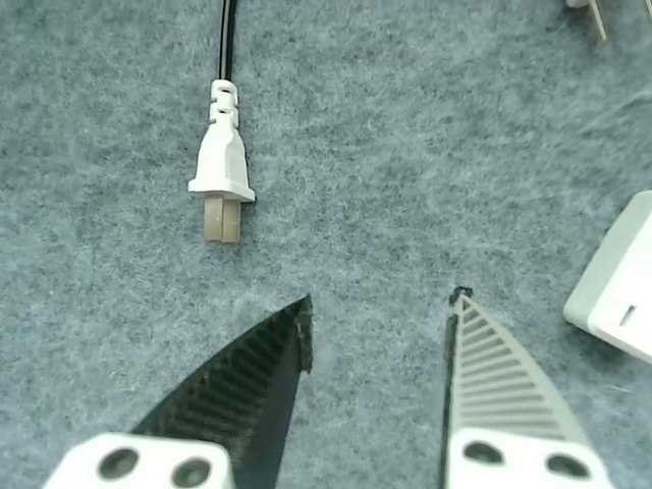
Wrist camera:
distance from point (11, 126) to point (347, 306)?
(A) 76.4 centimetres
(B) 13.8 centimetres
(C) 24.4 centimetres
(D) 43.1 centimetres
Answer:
B
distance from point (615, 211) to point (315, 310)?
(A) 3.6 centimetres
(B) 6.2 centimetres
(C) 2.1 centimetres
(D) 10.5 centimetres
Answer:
D
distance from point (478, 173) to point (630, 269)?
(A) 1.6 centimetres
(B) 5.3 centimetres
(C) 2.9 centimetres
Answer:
B
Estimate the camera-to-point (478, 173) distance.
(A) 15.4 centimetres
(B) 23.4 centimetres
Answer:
A
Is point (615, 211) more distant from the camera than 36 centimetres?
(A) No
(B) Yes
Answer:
A
